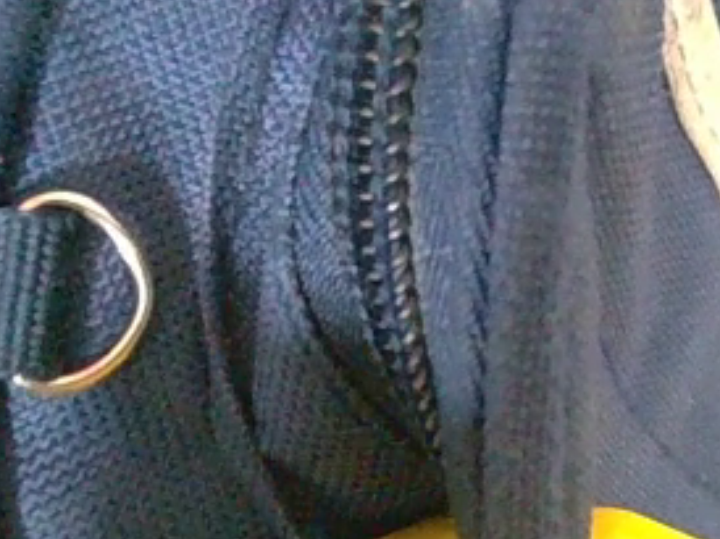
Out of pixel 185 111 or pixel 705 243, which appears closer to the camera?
pixel 185 111

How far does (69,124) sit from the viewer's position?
0.254 ft

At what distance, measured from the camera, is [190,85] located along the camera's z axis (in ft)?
0.246

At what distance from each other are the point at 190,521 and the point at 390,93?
37 millimetres

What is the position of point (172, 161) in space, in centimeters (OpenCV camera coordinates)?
(-1.3, -0.8, 7.6)

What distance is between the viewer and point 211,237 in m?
0.076

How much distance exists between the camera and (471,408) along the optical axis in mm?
69

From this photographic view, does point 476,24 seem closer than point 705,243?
Yes

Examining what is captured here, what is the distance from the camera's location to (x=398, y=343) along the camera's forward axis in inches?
2.84

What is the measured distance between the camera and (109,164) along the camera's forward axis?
77mm

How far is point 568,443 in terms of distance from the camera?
6.9cm

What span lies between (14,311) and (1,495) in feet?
0.049

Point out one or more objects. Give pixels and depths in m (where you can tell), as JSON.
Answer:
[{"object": "D-ring", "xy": [82, 293]}, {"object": "zip", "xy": [387, 67], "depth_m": 0.070}]

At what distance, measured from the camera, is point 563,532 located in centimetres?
6.9

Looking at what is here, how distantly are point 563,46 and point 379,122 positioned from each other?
0.014 metres

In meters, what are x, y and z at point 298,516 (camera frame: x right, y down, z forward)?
(-0.005, 0.019, 0.083)
